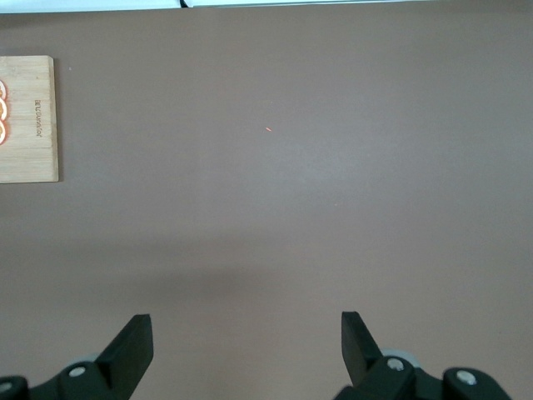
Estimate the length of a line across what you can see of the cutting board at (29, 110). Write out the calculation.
True size ≈ 23.9 cm
Edges: (29, 56), (29, 182)
Apparent size = 182 - 56 = 126 px
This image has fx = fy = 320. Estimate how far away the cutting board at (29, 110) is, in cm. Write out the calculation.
Depth = focal length × true size / apparent size = 320 × 23.9 / 126 = 60.7 cm
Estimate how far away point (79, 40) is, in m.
0.623
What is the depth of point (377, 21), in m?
0.620
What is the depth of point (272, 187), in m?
0.629
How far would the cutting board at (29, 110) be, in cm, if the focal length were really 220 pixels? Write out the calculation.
Depth = focal length × true size / apparent size = 220 × 23.9 / 126 = 41.7 cm
